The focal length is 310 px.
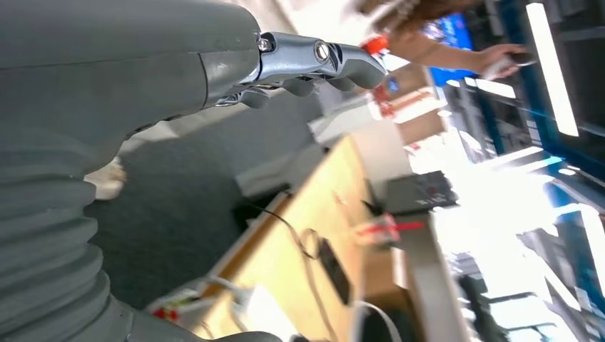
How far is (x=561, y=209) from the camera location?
13.106 ft

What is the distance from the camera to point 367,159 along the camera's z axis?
1612 millimetres

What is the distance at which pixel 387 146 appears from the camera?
157.2 cm
